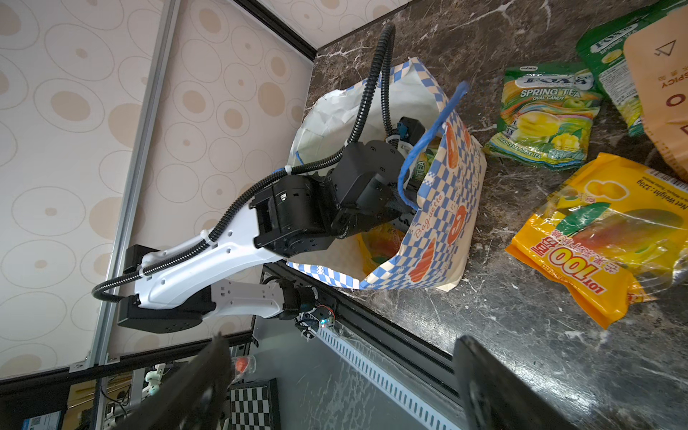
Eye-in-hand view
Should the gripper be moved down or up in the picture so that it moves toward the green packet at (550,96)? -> up
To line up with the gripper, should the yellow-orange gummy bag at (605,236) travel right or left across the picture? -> left
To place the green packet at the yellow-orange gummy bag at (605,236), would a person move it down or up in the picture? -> down
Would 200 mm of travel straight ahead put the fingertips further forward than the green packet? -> no
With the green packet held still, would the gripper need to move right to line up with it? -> yes
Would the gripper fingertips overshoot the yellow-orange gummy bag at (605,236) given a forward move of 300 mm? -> yes
